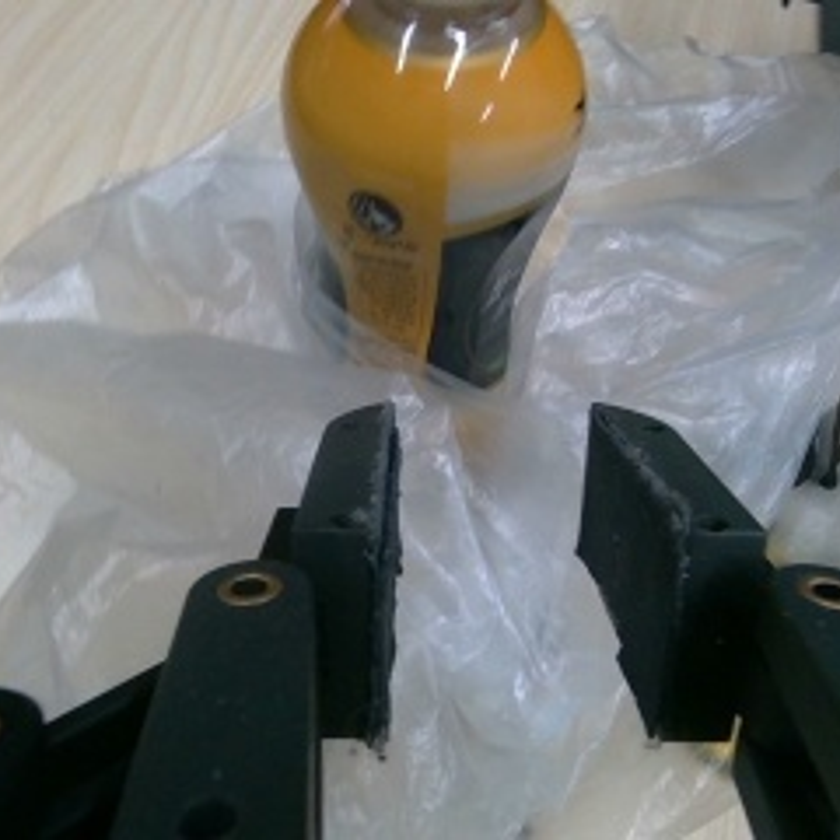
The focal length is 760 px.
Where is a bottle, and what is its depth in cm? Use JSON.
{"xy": [435, 85], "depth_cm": 12.6}
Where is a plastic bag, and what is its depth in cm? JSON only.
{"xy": [740, 288], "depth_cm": 19.9}
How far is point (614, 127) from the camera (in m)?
0.287
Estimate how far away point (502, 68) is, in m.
0.127
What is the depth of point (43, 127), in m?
0.303
